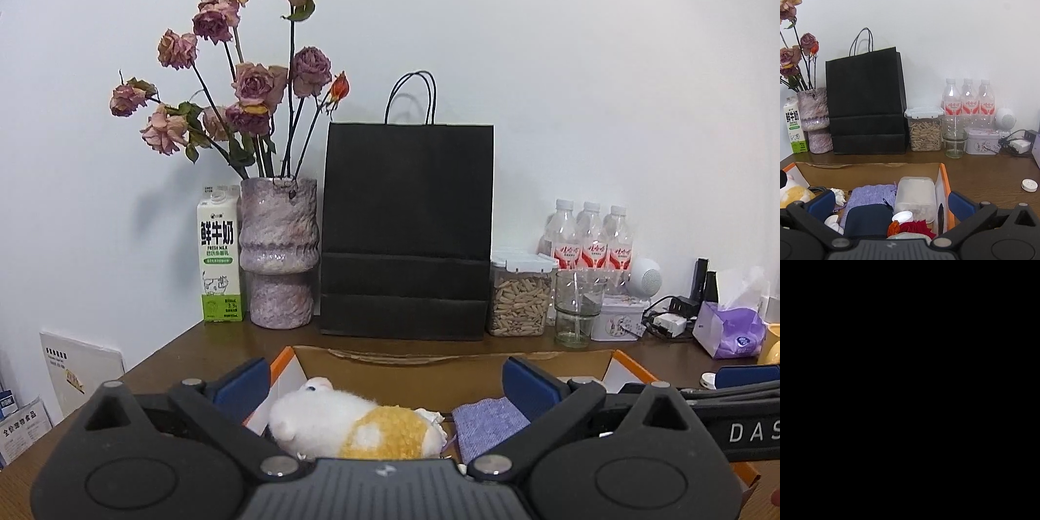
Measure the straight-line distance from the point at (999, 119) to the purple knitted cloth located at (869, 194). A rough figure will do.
Around 48cm.

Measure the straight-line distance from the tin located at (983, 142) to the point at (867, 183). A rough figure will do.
Around 35cm.

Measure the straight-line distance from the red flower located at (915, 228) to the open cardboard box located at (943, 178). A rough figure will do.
Around 9cm.

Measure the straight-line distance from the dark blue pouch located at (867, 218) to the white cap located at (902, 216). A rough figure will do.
Around 5cm.

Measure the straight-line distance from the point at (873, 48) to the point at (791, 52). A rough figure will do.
Around 29cm.

